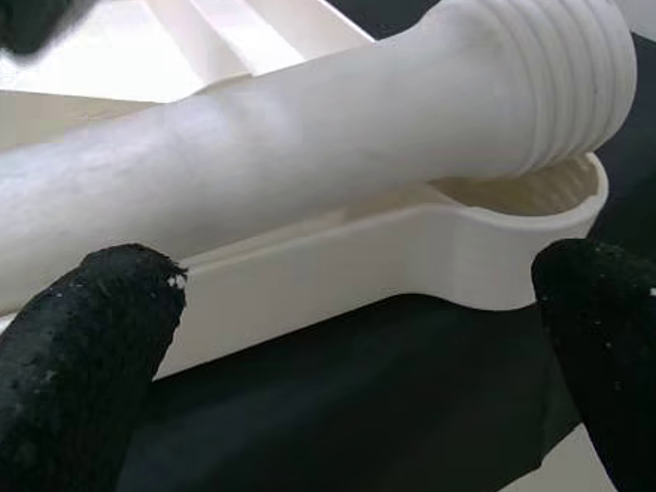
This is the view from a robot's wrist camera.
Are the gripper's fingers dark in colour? Yes, they are black.
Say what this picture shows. A close-up of a white tube with a ridged end lying over a pale plastic holder, with black gripper fingers at the edges.
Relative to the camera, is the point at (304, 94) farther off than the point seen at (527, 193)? no
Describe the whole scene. A white cylindrical object with rings around one end lies at an angle across a cream-coloured plastic tray or holder with a rounded end. Rough black gripper fingers reach in from the left and right sides. The surface beneath is mostly dark, with a light patch at the lower right.
